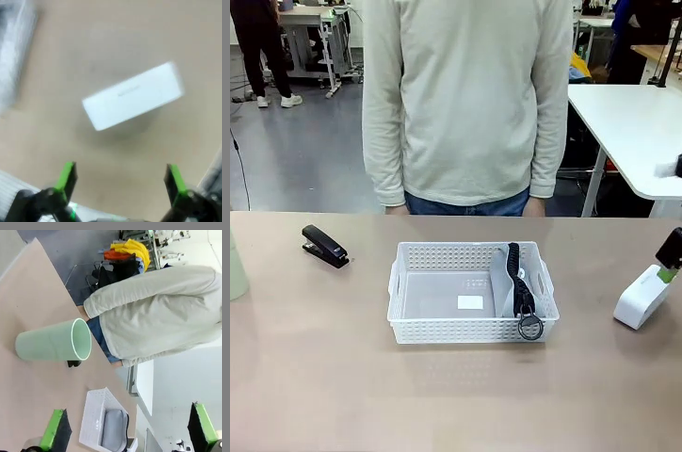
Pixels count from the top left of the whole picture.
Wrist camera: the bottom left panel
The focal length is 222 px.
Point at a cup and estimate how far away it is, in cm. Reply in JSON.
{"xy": [53, 340], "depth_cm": 43.0}
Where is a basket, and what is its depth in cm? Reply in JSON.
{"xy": [95, 419], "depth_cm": 72.8}
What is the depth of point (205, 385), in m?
2.996
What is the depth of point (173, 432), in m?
3.498
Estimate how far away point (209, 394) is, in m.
3.113
